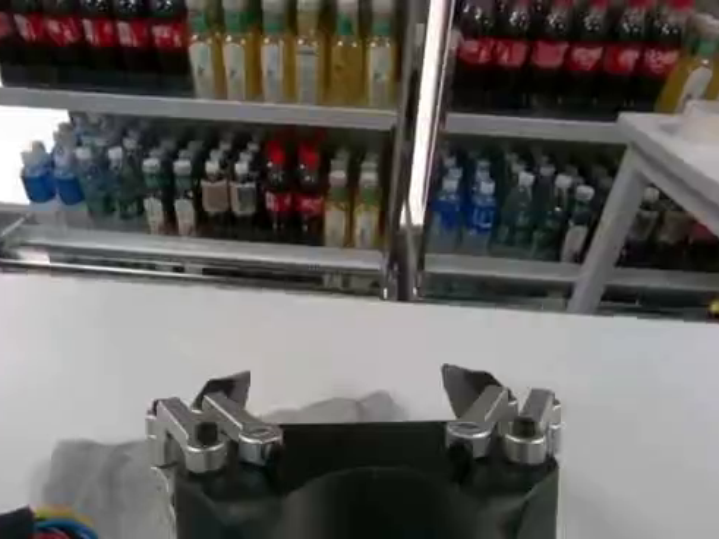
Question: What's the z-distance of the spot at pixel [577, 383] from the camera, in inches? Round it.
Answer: Roughly 12 in.

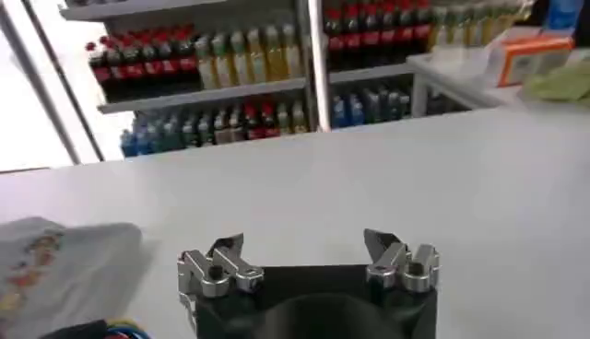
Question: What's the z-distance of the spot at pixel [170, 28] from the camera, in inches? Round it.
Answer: Roughly 54 in.

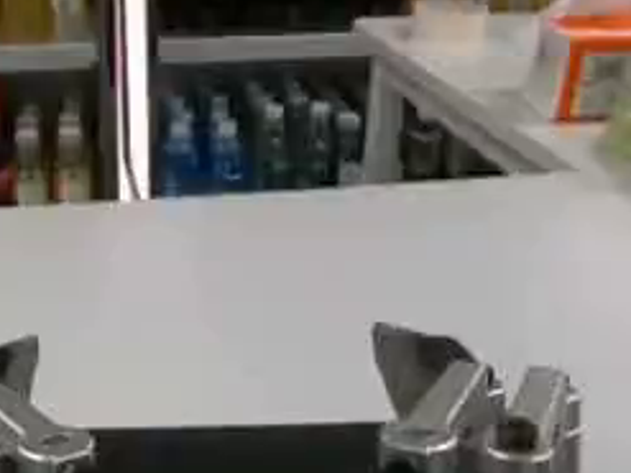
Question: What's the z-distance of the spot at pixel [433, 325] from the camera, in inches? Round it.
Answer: Roughly 20 in.

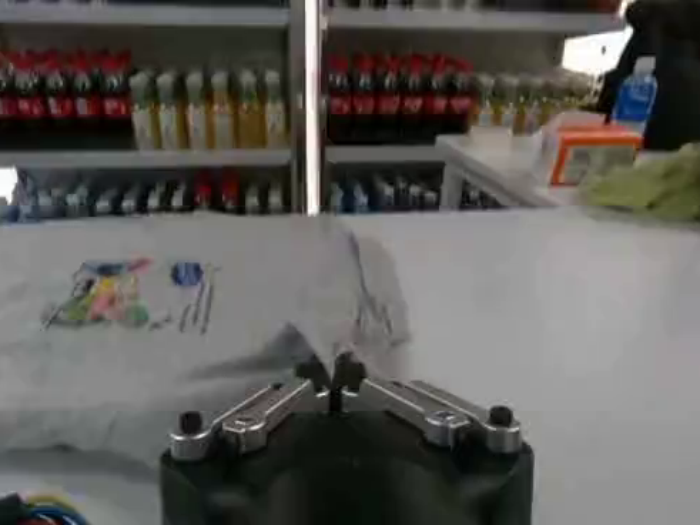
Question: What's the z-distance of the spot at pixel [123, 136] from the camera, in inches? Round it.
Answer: Roughly 51 in.

